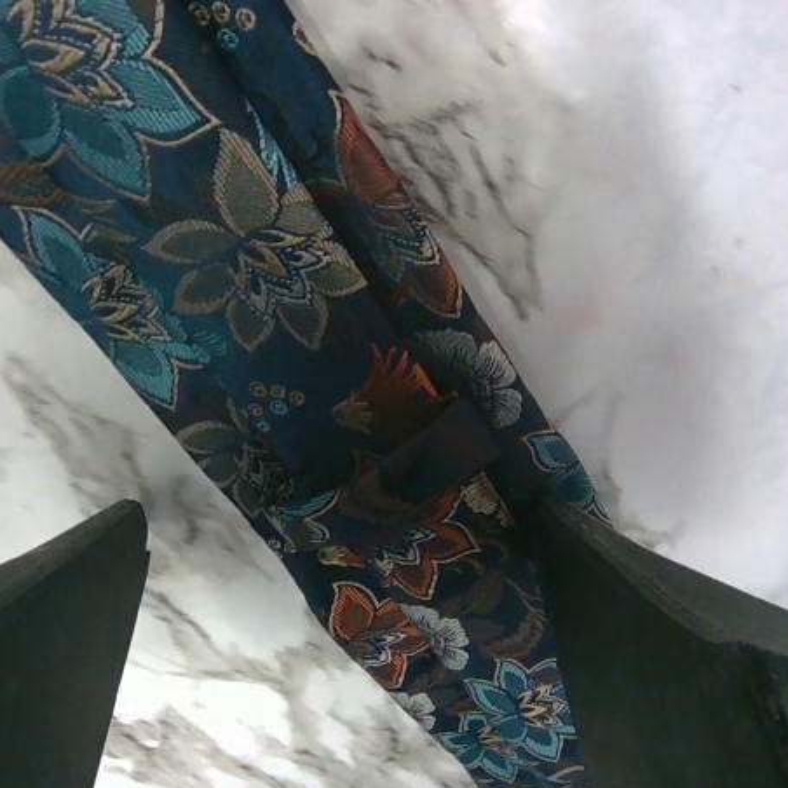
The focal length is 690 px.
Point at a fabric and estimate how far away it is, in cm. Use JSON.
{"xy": [169, 157], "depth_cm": 10.3}
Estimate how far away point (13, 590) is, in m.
0.094
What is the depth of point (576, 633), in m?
0.115
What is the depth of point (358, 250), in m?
0.112
